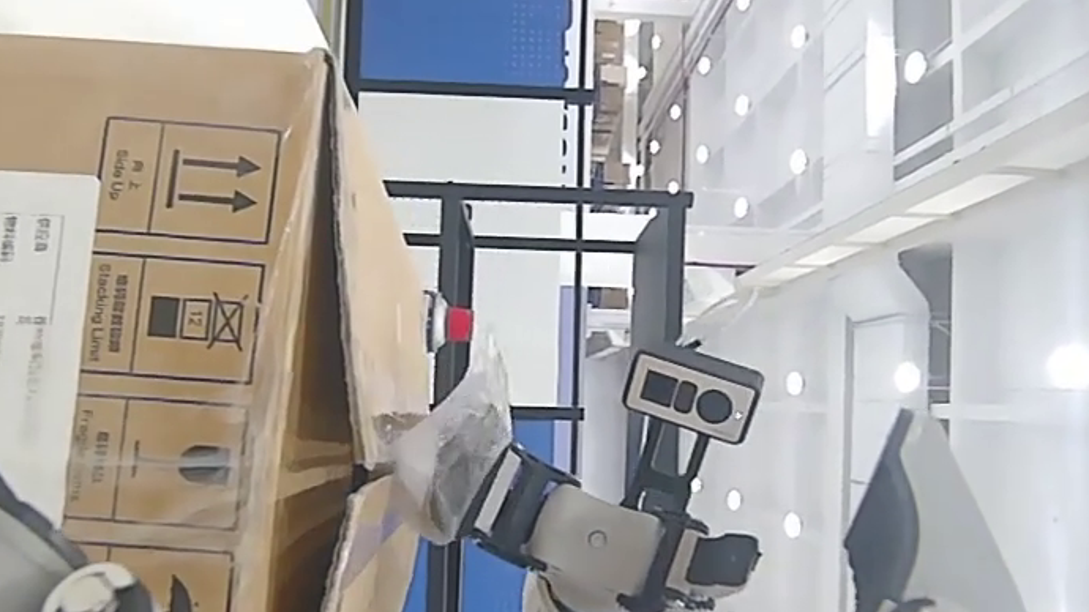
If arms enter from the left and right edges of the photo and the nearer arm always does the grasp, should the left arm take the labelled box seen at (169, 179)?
yes

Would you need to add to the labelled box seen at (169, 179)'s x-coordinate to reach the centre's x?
yes

